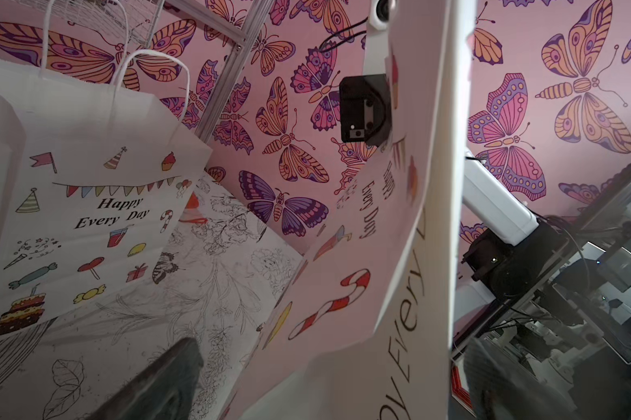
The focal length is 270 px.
Would the gripper have to move left or right to meet the bag at column 113, row 163?

Left.

How far forward along the gripper's pointing direction does the bag at column 113, row 163 sit relative to the gripper's fingertips?

8.9 inches.

